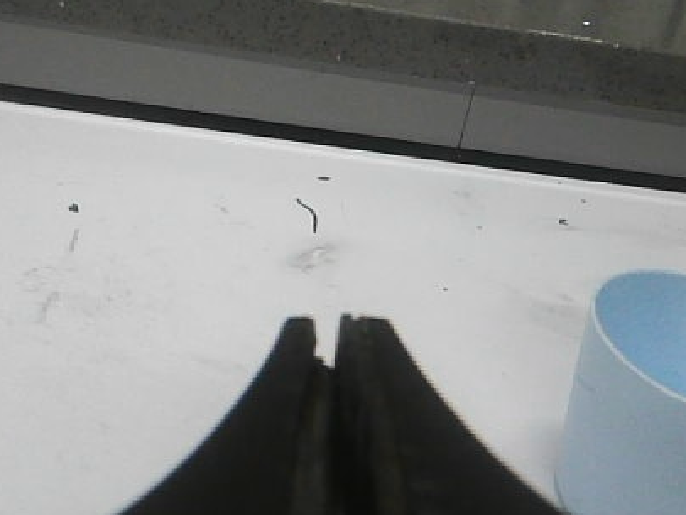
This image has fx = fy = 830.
[request] In terms of depth, which comes first from the camera: point (234, 230) or point (561, 404)?
[reply] Point (561, 404).
[request] camera to point (21, 227) distance pls
Roughly is fine.
[reply] 42 cm.
[request] Point (212, 210) vs point (217, 135), which is nearer the lens?
[reply] Point (212, 210).
[request] Q: distance between point (234, 230) and point (212, 210)? Roughly is fine.
[reply] 2 cm.
[request] i need the depth for point (171, 152)
Roughly is fine.
[reply] 50 cm.
[request] Distance of point (397, 4) from the lens? Roughly is fine.
[reply] 50 cm.
